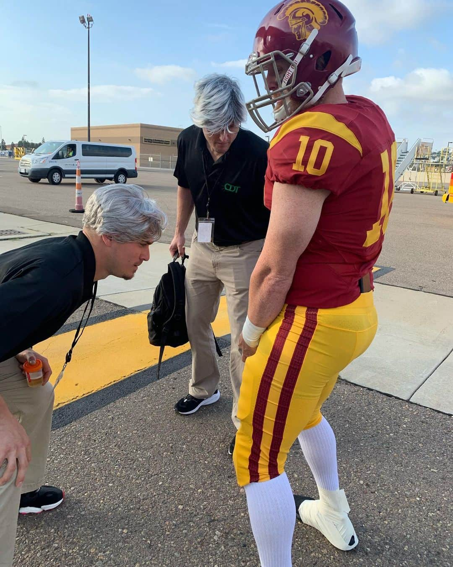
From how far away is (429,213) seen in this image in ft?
51.0

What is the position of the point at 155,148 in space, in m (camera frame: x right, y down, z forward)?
(-11.13, -21.05, 71.31)

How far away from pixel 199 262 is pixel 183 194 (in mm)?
535

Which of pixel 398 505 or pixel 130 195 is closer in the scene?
pixel 130 195

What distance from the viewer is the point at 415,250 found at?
8.63m

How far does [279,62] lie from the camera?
56.7 inches

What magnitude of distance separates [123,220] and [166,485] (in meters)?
1.41

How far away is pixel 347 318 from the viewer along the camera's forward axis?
149cm

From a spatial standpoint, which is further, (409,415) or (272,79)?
(409,415)

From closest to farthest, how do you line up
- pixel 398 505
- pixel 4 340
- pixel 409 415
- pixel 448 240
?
pixel 4 340 < pixel 398 505 < pixel 409 415 < pixel 448 240

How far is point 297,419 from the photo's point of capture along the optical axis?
1.53 metres

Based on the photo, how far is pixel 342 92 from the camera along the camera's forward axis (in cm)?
152

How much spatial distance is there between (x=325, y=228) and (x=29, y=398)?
57.5 inches

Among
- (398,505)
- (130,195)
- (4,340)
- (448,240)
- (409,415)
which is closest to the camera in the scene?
(4,340)

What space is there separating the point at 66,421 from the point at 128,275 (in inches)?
55.2

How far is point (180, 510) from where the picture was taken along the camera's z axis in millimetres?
2182

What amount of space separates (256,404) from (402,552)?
3.73ft

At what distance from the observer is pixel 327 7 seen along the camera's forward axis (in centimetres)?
144

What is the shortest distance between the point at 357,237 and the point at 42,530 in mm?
1849

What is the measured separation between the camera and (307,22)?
140 centimetres

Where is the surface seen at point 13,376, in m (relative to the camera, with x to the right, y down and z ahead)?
(-0.91, 0.40, 1.95)

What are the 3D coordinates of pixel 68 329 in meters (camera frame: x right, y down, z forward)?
(-1.48, 0.42, 4.25)

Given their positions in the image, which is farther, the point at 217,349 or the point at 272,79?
the point at 217,349
